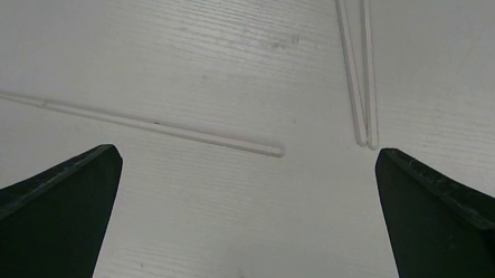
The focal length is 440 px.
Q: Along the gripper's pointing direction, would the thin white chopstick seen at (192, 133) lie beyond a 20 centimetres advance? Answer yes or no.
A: No.
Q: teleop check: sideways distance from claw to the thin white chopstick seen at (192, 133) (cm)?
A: Looks like 4.8 centimetres to the left.
